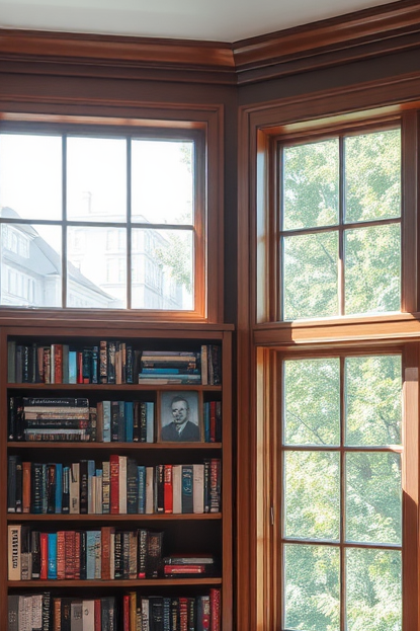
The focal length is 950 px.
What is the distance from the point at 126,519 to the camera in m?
3.89

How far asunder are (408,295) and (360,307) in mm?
233

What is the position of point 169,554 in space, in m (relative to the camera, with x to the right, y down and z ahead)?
(-0.18, 1.03, 4.00)

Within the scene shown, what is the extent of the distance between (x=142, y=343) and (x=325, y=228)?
0.92 m

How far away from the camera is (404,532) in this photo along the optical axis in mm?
3647

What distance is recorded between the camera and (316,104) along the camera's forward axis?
160 inches

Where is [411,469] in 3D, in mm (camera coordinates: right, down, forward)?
(800, 609, 3688)

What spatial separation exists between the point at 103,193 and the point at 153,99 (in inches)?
17.5

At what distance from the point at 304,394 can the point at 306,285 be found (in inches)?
18.2

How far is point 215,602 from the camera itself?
12.7 feet

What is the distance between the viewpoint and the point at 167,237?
423 centimetres

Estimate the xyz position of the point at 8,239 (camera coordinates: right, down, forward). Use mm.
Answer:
(-859, -310, 4204)

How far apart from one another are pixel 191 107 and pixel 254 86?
11.1 inches

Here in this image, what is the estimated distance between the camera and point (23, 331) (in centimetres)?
394

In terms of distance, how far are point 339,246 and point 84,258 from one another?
1097mm

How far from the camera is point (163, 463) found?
409 cm

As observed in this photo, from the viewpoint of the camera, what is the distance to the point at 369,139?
4.04m

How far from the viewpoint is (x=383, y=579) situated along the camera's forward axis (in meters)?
3.71
